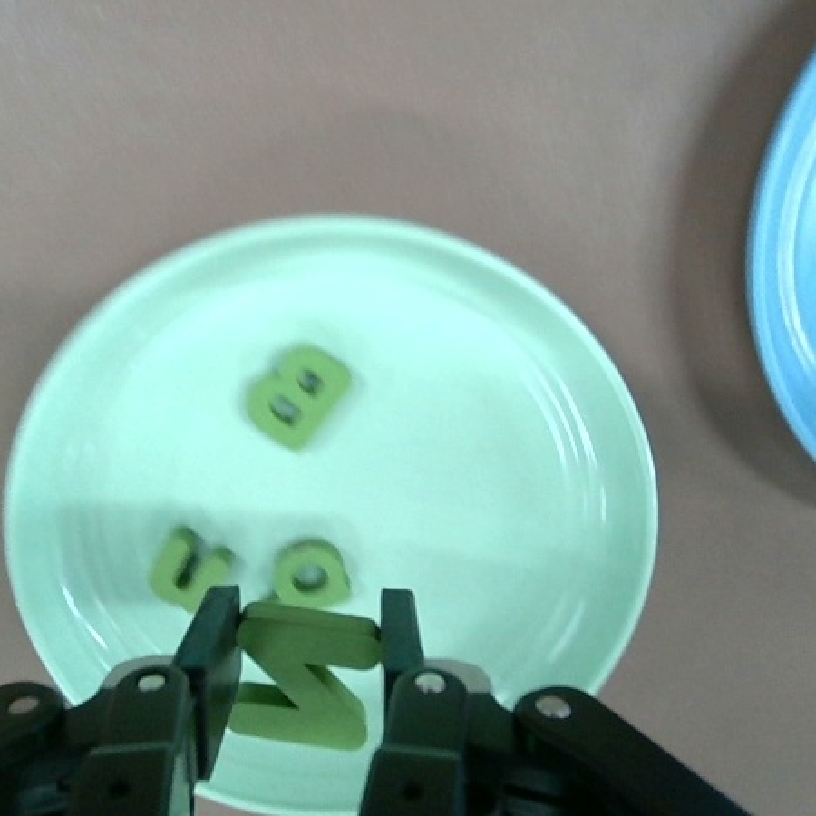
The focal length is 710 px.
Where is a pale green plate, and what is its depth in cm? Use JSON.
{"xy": [477, 476], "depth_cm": 23.3}
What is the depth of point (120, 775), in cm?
8.7
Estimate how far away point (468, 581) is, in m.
0.242
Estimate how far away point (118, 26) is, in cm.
20.1
